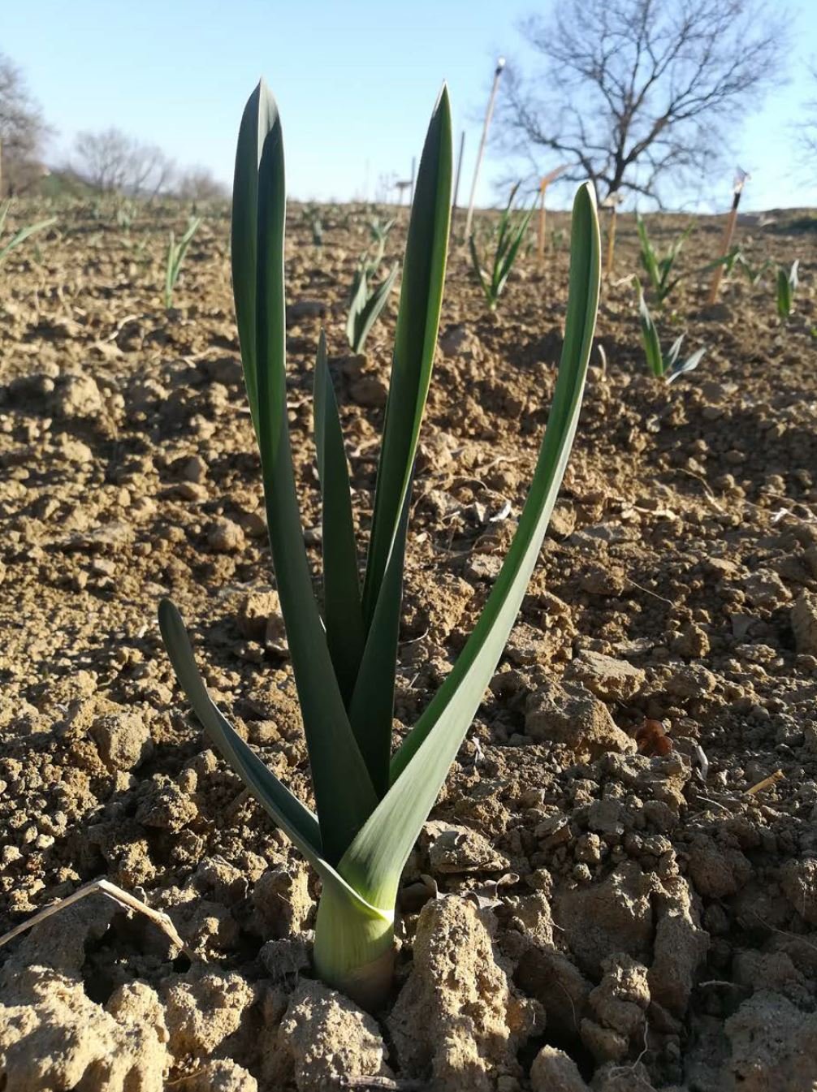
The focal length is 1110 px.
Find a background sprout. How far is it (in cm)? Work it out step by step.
Location: (501, 252)
Opposite edges: (488, 306), (518, 183)
Apparent span = sqrt((518 - 488)^2 + (306 - 183)^2) = 127 px
Real span ≈ 22.8 cm
Distance from the camera = focal length * real span / apparent span = 1110 * 22.8 / 127 = 199.3 cm
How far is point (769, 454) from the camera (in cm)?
143.4
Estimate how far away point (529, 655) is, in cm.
98.2
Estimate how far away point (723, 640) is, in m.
1.015
